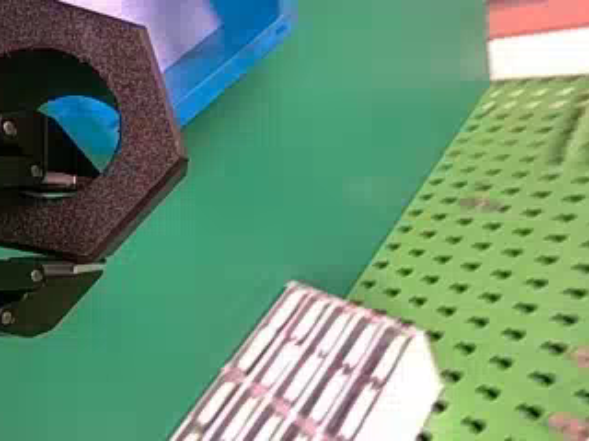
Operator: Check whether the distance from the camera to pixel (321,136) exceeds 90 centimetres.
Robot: no
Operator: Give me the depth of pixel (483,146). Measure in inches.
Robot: approximately 36.1 inches
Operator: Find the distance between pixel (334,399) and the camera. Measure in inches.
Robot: approximately 18.3 inches
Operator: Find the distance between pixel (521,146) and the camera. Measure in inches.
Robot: approximately 34.3 inches
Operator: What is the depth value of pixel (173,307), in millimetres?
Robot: approximately 483 millimetres
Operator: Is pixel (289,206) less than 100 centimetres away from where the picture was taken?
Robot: yes
